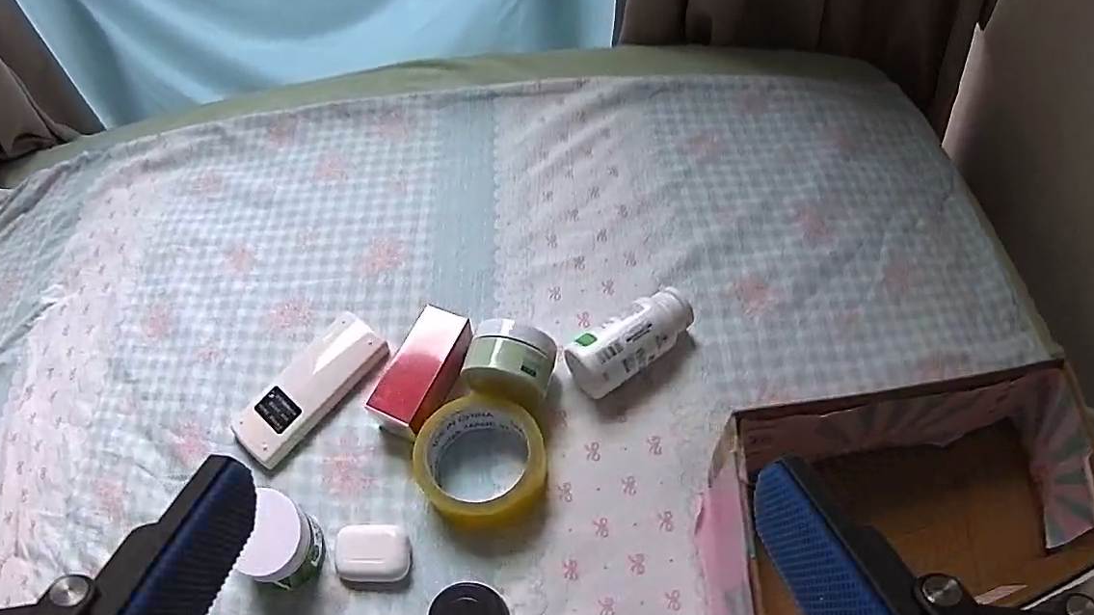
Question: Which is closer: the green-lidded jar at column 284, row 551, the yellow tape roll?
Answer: the green-lidded jar

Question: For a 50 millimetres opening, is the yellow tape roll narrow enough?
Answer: no

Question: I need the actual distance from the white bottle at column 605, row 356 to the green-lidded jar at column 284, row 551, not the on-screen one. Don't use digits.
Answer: two hundred seventy-nine millimetres

